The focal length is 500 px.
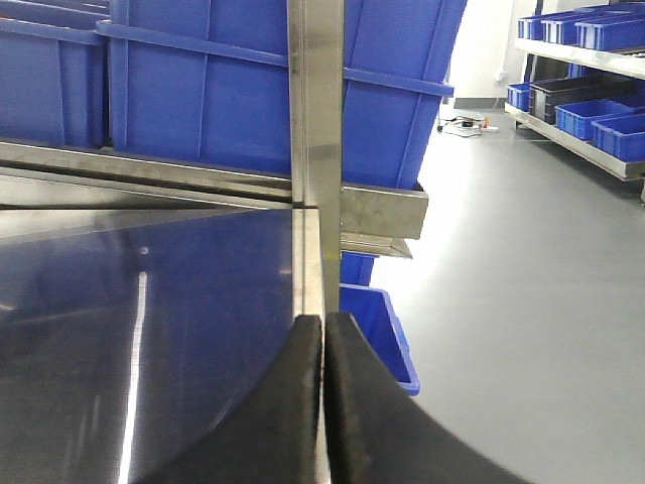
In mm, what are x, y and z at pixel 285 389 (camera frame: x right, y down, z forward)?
(-6, 27, 82)

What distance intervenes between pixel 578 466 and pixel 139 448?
4.096ft

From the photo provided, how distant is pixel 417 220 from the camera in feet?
2.37

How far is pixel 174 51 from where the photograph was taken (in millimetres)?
656

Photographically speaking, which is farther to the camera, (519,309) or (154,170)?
(519,309)

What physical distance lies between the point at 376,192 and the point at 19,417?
50.6 centimetres

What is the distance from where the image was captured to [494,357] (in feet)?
5.21

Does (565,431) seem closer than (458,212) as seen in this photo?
Yes

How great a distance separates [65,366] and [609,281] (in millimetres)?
2145

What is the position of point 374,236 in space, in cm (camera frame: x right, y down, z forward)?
(7.9, 1.6, 75.6)

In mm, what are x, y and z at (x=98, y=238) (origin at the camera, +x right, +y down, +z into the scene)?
(-249, 14, 557)

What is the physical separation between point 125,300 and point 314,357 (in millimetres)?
382

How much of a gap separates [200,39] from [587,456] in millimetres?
1283

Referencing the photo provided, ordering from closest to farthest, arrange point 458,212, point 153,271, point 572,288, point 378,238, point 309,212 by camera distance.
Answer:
point 153,271 → point 309,212 → point 378,238 → point 572,288 → point 458,212

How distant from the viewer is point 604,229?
249.4cm

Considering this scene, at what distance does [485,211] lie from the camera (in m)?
2.71

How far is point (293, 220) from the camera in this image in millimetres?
613

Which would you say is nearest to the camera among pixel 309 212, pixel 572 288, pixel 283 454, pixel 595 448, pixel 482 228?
pixel 283 454

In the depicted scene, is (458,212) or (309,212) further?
(458,212)

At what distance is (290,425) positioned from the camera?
0.07m

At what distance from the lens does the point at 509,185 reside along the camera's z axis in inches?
121.28

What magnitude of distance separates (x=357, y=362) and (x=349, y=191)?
0.62m

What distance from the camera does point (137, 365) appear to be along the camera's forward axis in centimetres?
35.6
